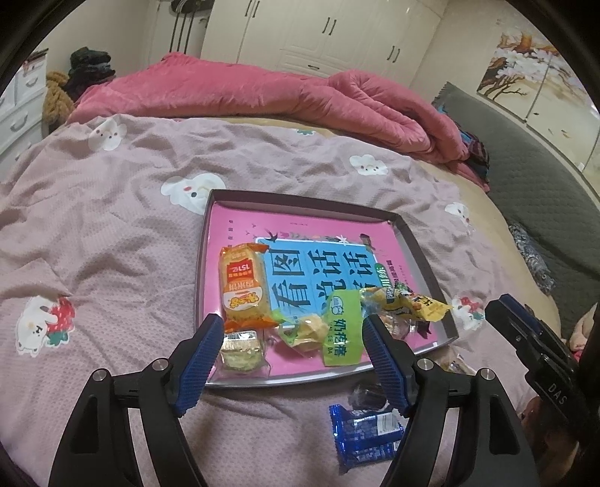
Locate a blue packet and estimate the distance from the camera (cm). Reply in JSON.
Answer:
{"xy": [365, 430], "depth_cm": 15.5}

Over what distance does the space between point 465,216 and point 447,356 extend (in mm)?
403

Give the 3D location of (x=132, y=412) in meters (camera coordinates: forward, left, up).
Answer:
(0.117, 0.129, -0.124)

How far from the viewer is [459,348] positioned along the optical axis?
24.9 centimetres

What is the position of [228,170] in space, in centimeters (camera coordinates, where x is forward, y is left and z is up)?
(32.6, 10.2, 13.2)

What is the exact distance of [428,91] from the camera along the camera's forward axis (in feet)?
5.976

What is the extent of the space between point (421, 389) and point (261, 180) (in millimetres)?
338

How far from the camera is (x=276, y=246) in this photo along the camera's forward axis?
11.00 inches

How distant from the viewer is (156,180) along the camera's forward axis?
0.277 meters

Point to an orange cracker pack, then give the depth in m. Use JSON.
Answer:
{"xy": [243, 284], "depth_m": 0.204}

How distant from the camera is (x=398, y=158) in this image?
506 millimetres

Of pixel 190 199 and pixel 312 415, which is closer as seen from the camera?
pixel 312 415

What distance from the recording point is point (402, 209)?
404mm

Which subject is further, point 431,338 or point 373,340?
point 431,338

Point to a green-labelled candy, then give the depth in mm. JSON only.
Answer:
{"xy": [339, 329], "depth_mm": 209}

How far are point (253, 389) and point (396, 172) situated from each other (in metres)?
0.516

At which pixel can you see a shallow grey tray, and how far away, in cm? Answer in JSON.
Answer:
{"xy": [411, 245], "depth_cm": 33.5}

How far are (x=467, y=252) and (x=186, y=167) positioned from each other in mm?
545

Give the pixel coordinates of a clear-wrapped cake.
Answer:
[240, 350]

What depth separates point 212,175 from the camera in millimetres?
314

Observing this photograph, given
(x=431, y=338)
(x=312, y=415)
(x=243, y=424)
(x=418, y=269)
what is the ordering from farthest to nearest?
(x=418, y=269) > (x=431, y=338) > (x=312, y=415) > (x=243, y=424)

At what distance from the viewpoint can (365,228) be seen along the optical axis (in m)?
0.350
